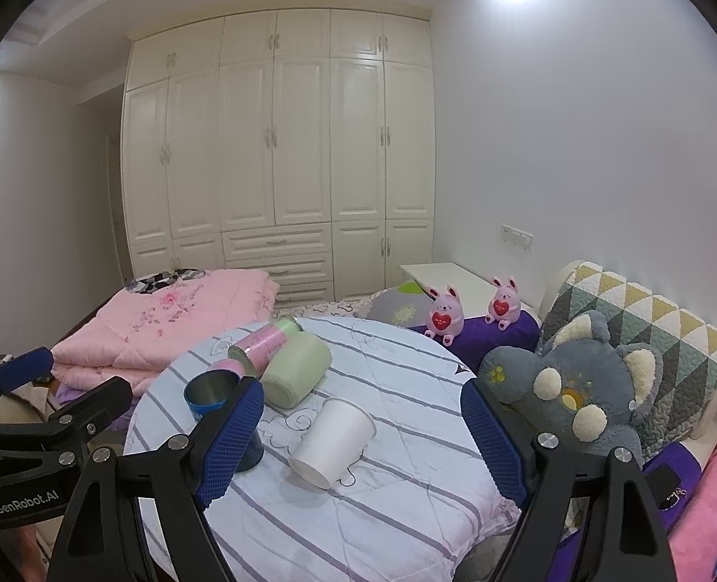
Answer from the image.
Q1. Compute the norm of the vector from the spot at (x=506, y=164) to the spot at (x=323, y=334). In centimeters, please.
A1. approx. 132.5 centimeters

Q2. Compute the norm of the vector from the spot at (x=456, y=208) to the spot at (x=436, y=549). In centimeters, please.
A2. approx. 196.9 centimeters

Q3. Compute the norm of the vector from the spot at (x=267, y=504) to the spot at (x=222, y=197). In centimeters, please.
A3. approx. 202.4 centimeters

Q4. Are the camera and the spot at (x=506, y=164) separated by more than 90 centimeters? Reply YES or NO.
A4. YES

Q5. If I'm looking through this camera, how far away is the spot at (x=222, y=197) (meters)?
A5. approx. 1.854 meters

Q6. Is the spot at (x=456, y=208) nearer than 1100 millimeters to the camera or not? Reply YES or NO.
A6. NO

